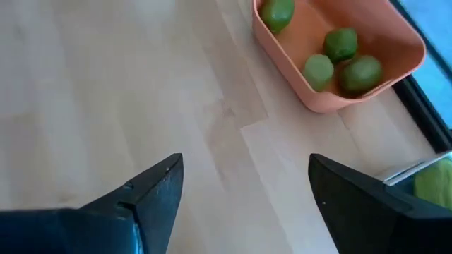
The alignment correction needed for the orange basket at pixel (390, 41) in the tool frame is 0.202m right and 0.056m up.
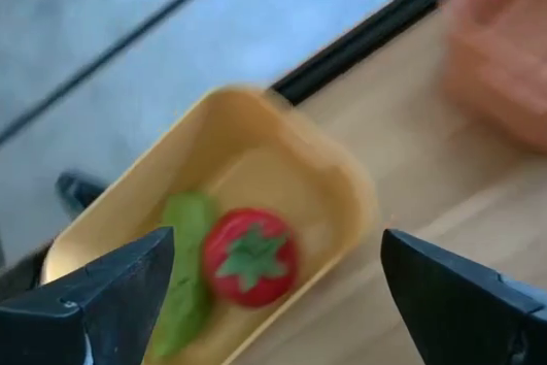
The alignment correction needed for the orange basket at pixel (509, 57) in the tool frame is 0.141m right and 0.062m up.
